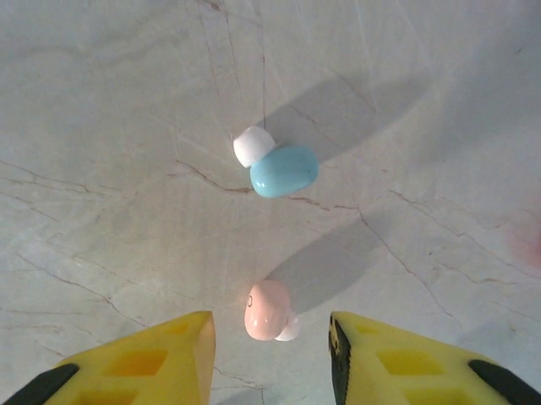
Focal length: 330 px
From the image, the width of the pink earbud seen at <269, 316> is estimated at 1.8 centimeters.
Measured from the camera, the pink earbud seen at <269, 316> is 11.4 centimeters away.
